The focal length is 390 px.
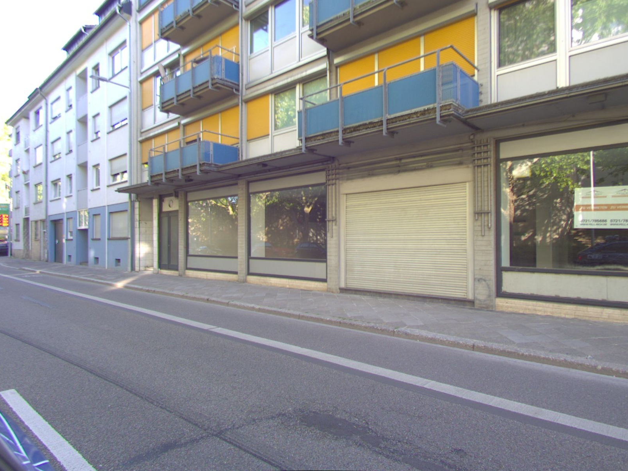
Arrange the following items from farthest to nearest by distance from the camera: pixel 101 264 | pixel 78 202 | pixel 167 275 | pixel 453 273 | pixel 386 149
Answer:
pixel 78 202 → pixel 101 264 → pixel 167 275 → pixel 386 149 → pixel 453 273

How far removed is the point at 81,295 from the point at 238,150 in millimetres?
6535

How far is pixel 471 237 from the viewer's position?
26.7 feet

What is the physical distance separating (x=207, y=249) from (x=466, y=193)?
11480mm

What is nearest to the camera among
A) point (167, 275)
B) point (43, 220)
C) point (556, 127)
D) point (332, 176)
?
point (556, 127)

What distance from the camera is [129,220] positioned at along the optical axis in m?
18.6

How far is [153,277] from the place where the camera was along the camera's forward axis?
53.8 feet

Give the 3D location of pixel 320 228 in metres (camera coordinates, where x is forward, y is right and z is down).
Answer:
(21.90, 0.35, -0.38)

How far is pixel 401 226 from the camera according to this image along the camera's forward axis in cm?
924

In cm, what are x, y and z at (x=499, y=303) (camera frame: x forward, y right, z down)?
(775, 370, 132)

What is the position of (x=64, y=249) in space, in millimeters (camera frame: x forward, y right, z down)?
(26250, -16522, 899)

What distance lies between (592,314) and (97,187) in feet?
79.6

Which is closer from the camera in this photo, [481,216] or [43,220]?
[481,216]

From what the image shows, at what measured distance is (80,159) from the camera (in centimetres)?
2447

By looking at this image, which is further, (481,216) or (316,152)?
(316,152)

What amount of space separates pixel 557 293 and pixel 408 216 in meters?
3.36

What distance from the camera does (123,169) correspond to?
20038 mm

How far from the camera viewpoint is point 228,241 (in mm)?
17376

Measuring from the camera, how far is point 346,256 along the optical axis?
10.3 metres

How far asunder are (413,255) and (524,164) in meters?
2.94

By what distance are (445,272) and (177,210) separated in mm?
11828

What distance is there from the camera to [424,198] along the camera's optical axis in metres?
8.84
